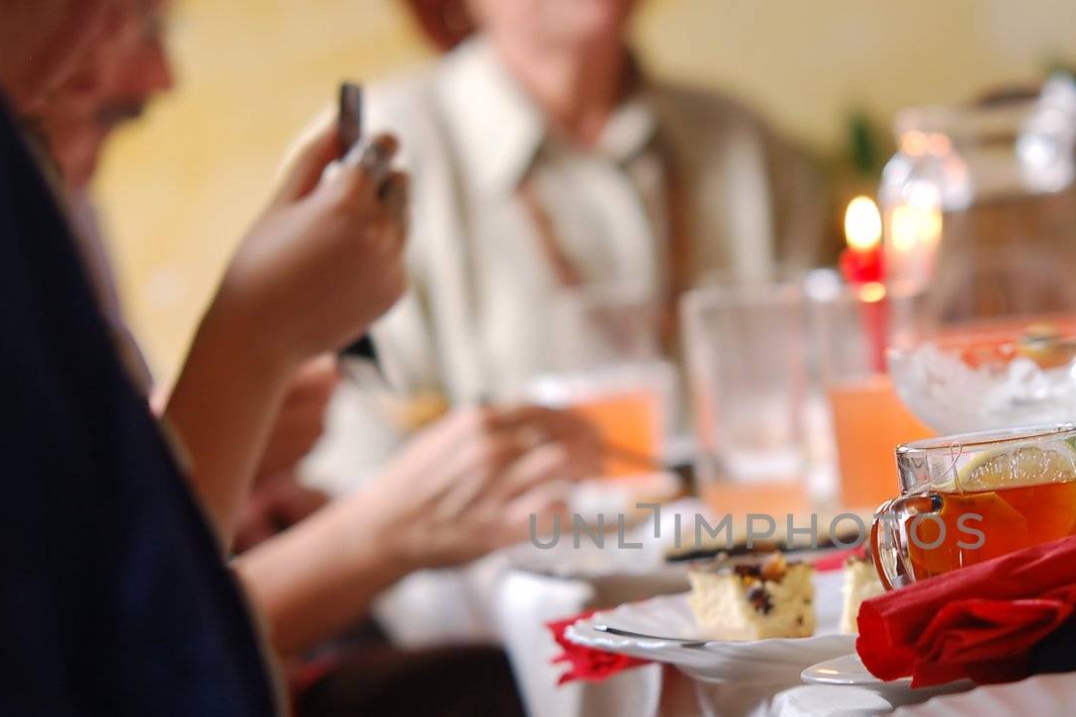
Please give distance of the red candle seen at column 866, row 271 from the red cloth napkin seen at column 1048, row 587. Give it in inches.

37.5 in

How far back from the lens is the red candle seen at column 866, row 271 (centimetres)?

197.3 cm

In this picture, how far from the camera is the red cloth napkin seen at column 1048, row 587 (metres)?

1.046 m

